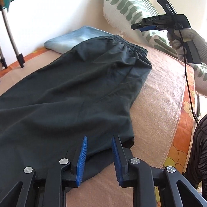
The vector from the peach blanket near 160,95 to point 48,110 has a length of 25.5cm.
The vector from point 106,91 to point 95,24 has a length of 51.1cm.
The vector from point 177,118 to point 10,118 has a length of 35.4cm.
